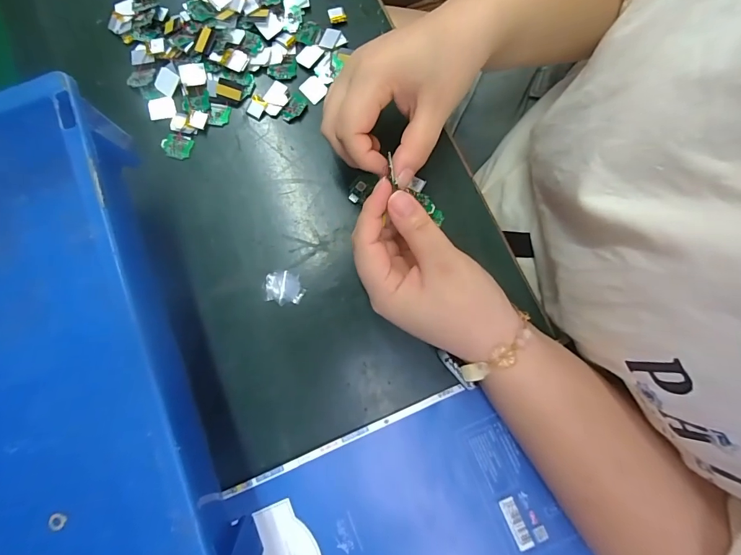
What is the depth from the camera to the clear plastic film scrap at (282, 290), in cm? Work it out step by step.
Opposite edges: (264, 289), (305, 289)
Physical span parallel to the image plane: about 3.2 cm
Apparent span = 305 - 264 = 41 px
Focal length: about 390 px
Depth = focal length * physical span / apparent span = 390 * 3.2 / 41 = 30.4 cm
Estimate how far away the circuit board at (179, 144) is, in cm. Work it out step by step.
Opposite edges: (161, 141), (191, 150)
Physical span parallel to the image plane: about 2.7 cm
Apparent span = sqrt((191 - 161)^2 + (150 - 141)^2) = 31 px
Depth = focal length * physical span / apparent span = 390 * 2.7 / 31 = 34.0 cm
